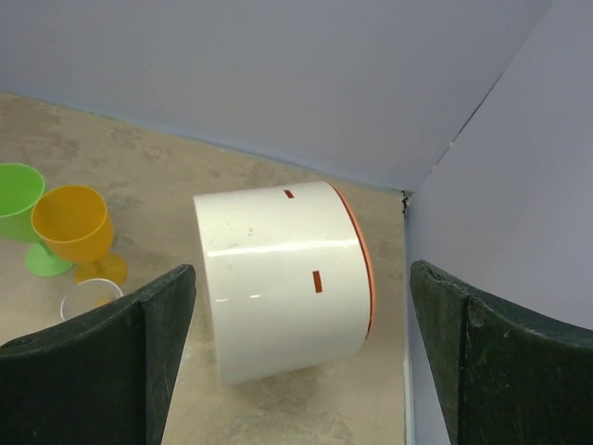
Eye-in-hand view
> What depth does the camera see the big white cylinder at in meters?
0.367 m
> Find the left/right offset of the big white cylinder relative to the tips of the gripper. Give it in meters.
left: 0.012 m
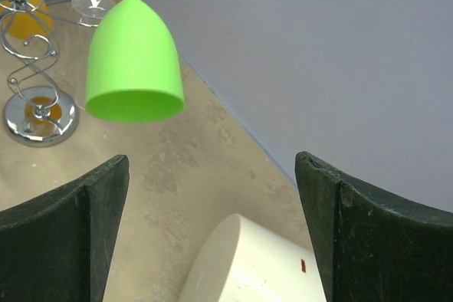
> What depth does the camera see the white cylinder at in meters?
0.403 m
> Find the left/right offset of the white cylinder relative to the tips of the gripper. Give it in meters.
right: 0.043 m
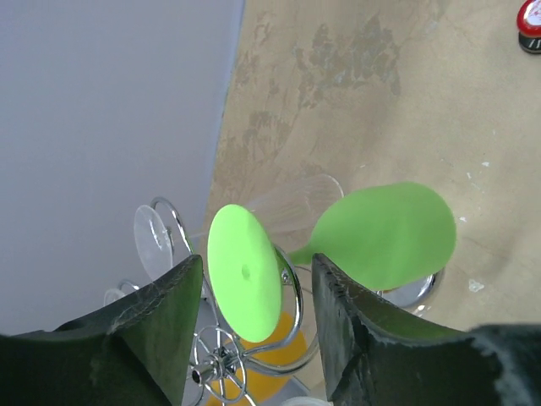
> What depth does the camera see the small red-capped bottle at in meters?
0.294 m
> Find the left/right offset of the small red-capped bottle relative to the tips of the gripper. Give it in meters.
right: 0.236 m
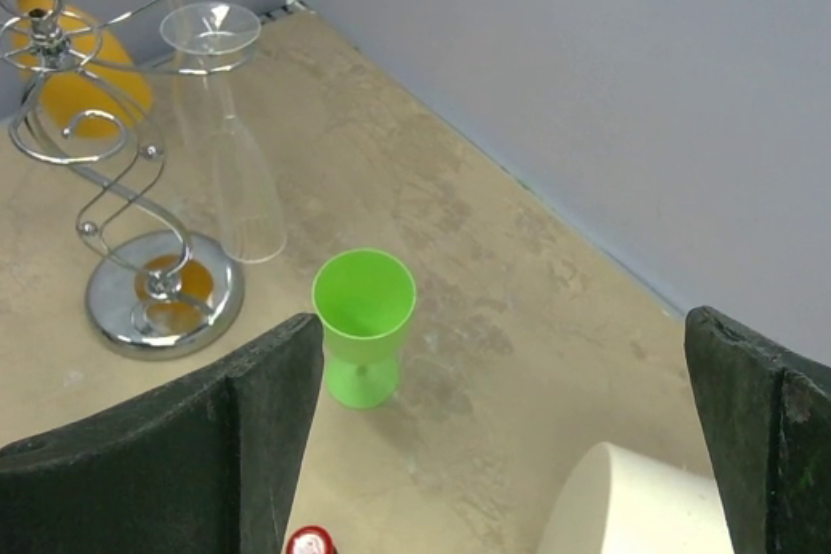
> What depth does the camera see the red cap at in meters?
0.480 m
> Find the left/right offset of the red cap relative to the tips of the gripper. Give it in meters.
left: 0.148 m
